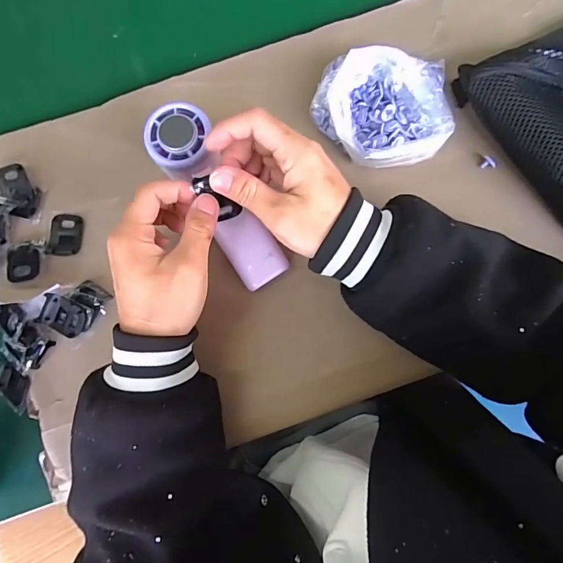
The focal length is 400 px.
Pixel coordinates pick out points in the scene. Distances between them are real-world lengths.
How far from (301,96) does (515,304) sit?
0.859 ft

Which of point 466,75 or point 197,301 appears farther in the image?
point 466,75

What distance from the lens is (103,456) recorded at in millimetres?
264

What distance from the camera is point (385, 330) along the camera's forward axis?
310 millimetres

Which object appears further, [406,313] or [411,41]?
[411,41]

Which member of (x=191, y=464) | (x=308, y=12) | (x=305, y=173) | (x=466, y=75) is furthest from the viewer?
(x=308, y=12)

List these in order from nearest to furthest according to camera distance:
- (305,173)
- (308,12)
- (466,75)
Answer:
(305,173) < (466,75) < (308,12)

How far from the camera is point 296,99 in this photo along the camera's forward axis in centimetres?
38.0

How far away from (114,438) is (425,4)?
0.470m

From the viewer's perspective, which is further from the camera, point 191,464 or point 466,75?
point 466,75

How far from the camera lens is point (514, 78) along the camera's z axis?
33.6cm

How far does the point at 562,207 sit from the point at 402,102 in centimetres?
16.5

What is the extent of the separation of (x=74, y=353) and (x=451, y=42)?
450 millimetres

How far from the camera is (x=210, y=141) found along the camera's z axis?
0.919ft

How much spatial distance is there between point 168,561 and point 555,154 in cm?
43.0

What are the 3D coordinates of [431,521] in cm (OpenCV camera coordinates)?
(8.1, 13.0, 21.5)

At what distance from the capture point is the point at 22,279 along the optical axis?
35.4 centimetres

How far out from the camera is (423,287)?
10.80 inches

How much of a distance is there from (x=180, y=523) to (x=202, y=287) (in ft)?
0.559

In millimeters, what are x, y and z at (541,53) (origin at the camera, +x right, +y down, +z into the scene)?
(213, -187, 325)

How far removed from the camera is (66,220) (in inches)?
14.70

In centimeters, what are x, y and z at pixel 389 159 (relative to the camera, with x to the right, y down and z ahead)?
(9.7, -10.9, 35.7)
